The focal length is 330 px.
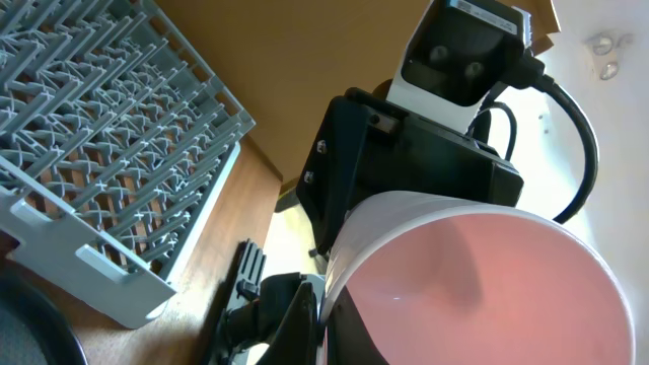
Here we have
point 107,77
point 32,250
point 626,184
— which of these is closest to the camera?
point 32,250

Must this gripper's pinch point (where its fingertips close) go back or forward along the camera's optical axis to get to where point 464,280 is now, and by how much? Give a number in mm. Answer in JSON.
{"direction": "forward", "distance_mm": 36}

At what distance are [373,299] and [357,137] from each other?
0.073 meters

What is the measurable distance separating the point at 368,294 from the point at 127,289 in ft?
1.152

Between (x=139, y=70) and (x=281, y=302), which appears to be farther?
(x=139, y=70)

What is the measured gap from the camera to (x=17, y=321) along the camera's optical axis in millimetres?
326

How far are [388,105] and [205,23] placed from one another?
69.7cm

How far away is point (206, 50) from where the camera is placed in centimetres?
76.1

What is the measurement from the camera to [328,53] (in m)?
0.765

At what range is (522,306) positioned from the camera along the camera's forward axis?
11.4 centimetres

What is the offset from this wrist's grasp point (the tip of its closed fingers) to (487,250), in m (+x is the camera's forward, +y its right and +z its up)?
(0.023, 0.059, 0.009)

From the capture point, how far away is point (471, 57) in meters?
0.159

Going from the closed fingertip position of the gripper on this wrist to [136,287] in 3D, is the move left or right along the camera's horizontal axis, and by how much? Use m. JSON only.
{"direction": "left", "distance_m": 0.216}

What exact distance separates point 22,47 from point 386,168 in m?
0.547

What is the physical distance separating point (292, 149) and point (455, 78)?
78.1cm

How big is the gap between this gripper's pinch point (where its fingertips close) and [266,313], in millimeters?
410

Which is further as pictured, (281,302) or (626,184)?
(626,184)

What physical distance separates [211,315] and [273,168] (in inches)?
19.85

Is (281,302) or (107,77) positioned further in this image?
(107,77)

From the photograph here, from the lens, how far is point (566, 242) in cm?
8.4

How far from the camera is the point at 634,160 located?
2350mm

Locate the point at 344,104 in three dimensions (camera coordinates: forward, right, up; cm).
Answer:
(16.6, 1.0, 3.9)

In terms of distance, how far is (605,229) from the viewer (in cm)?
241.4

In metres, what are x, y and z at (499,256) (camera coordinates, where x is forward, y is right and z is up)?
(0.114, 0.061, -0.025)

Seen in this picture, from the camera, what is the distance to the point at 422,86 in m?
0.182

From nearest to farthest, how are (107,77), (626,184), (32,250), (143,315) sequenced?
(32,250) → (143,315) → (107,77) → (626,184)

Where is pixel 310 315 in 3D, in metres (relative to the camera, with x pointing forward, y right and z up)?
(0.072, -0.003, -0.029)
